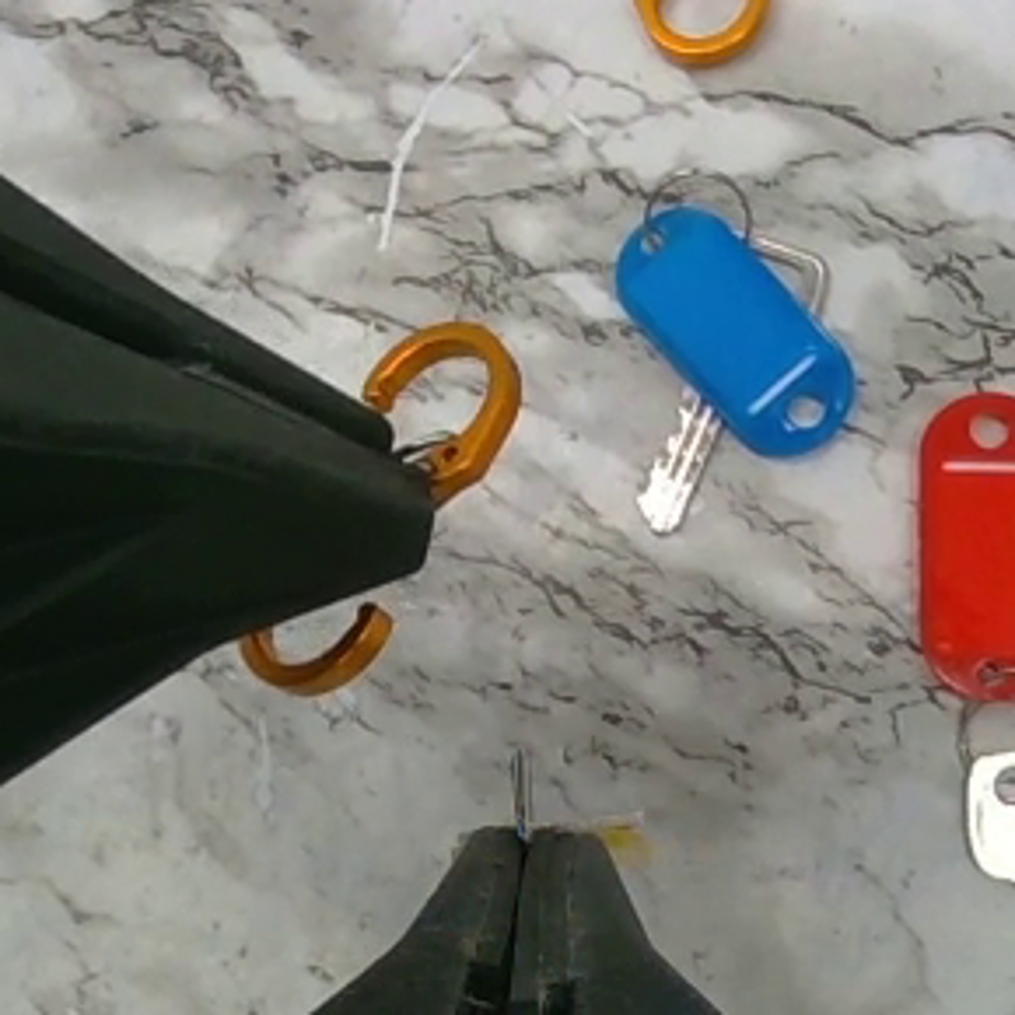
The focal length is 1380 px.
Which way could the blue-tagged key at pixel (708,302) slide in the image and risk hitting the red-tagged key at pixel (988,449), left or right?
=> Right.
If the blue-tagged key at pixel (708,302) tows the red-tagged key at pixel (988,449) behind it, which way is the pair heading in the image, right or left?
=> Left.
